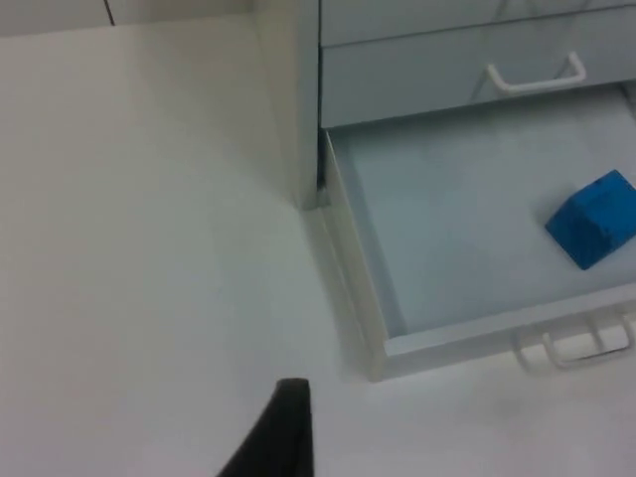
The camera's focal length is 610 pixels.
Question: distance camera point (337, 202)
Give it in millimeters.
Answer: 491 mm

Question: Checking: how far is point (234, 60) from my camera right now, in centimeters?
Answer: 64.2 cm

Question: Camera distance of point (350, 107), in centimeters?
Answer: 44.4 cm

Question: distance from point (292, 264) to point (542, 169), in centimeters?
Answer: 24.2 cm

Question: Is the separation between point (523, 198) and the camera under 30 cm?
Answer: no

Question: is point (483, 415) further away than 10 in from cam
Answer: yes

